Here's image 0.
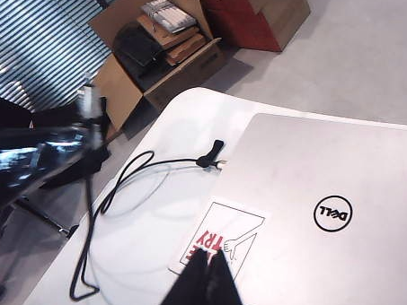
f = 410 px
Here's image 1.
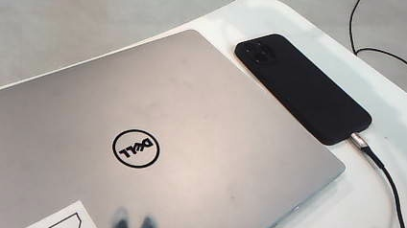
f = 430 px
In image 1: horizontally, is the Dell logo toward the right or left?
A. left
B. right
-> A
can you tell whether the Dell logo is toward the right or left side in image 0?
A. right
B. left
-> A
